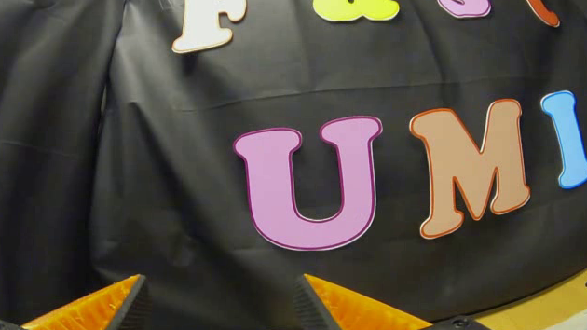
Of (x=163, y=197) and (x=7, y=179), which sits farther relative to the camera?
(x=163, y=197)

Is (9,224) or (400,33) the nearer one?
(9,224)

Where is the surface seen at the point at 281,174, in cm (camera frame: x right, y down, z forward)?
(-2.3, 2.3, 61.2)

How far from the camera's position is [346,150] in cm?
59.0

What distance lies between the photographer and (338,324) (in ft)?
0.338

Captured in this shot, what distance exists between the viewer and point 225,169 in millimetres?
630

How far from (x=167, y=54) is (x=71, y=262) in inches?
26.00

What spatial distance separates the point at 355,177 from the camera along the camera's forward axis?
592 mm

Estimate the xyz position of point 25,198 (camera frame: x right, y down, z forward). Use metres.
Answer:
(-0.535, 0.093, 0.423)

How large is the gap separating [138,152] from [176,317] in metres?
0.520

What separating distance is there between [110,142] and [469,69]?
94.7cm

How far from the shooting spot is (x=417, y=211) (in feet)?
1.953

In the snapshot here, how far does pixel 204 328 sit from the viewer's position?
0.684 metres

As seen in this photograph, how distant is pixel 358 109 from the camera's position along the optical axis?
0.616 m

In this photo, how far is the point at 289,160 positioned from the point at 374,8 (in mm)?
504

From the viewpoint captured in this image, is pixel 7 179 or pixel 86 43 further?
pixel 86 43

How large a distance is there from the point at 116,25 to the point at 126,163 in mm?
509

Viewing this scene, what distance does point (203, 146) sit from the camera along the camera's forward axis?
636 mm

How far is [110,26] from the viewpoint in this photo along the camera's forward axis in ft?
2.214

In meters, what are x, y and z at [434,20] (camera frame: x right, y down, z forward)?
(0.409, -0.417, 0.657)

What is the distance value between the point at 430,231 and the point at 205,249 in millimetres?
516
